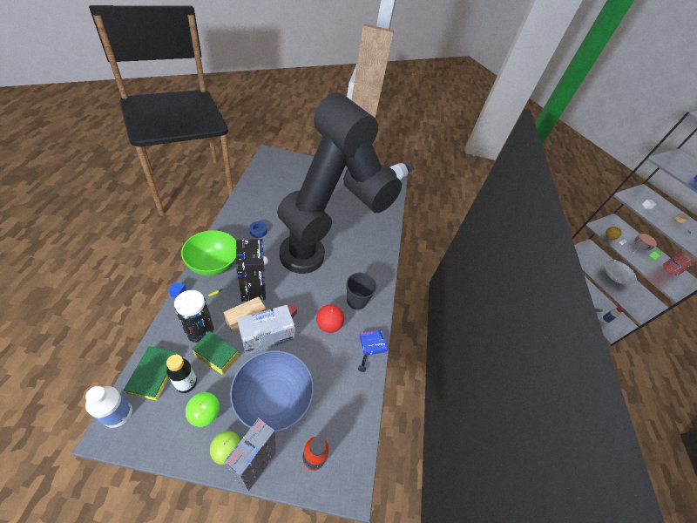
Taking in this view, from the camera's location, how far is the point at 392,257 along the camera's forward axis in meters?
1.159

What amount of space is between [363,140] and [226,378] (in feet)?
2.102

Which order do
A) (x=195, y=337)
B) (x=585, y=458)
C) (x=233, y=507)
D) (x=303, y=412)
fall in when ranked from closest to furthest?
(x=585, y=458) → (x=303, y=412) → (x=195, y=337) → (x=233, y=507)

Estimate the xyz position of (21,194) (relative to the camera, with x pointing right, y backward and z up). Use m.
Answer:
(-1.737, -1.903, 0.354)

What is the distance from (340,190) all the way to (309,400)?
0.791 m

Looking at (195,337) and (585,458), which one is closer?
(585,458)

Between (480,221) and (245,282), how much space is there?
89.6 centimetres

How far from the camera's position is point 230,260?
3.422 feet

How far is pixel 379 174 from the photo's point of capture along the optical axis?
87.4 centimetres

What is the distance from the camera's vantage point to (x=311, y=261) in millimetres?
1054

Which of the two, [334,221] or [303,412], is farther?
[334,221]

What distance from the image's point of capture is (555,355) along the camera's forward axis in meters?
0.724

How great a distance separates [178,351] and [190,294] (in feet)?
0.539

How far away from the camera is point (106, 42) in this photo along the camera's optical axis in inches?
62.96

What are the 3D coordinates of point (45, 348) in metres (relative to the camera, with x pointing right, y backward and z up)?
(-1.209, -1.431, -0.346)

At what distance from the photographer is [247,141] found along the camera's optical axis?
8.172 ft

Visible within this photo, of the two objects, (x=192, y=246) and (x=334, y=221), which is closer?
(x=192, y=246)

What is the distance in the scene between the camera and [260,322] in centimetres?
86.5

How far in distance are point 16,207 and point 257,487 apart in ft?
6.692

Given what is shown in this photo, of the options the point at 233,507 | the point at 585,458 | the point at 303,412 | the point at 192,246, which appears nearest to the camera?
the point at 585,458

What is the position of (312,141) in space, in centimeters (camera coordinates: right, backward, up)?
(-26.3, -260.5, 87.1)

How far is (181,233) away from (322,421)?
1.456m

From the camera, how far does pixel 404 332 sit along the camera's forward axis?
1717 millimetres
